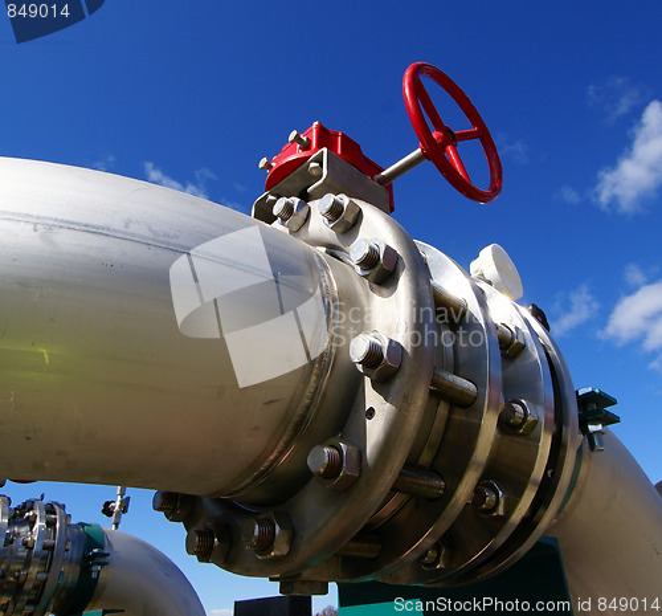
Of the two, the red handwheel located at 446,135 and the small metal fitting located at 335,464, which one is farther back?
The red handwheel.
Quick check: width of the small metal fitting located at 335,464 (metres)?
0.05 metres.
Length of the red handwheel located at 446,135 (longest side) (metres)?
0.27 metres.
how far apart the red handwheel located at 446,135 and the small metal fitting located at 335,464
Use metres.
0.78 metres.
